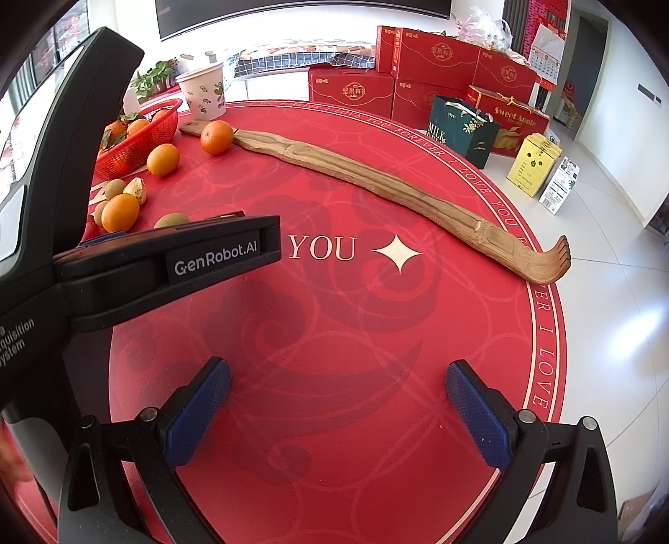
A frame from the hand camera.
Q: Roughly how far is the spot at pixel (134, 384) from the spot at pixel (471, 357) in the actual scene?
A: ~179 mm
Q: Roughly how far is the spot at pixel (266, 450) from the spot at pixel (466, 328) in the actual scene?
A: ~113 mm
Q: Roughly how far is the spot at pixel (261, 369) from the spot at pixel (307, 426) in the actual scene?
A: ~33 mm
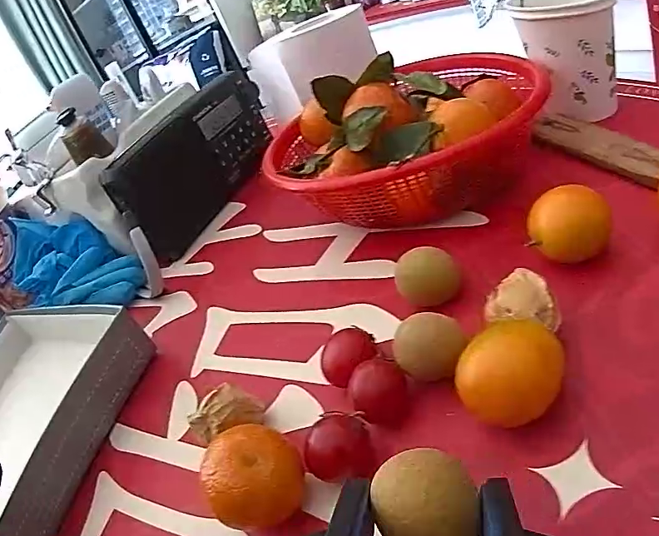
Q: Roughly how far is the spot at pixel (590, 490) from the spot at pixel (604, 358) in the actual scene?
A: ~52 mm
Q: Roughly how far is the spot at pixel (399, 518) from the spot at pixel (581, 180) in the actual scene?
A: ~214 mm
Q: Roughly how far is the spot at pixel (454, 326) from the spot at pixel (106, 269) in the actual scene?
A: ~277 mm
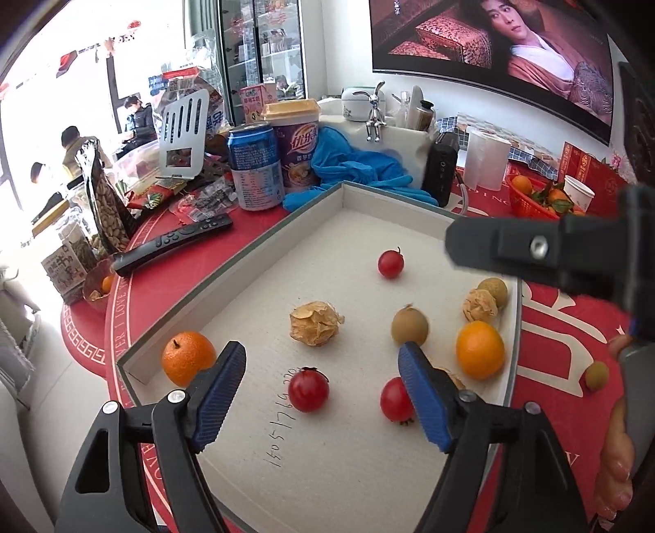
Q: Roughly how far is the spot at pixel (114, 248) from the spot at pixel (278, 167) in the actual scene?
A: ~328 mm
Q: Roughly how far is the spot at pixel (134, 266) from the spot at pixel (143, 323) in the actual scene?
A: ~91 mm
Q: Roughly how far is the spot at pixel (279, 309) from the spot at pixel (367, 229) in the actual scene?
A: ~129 mm
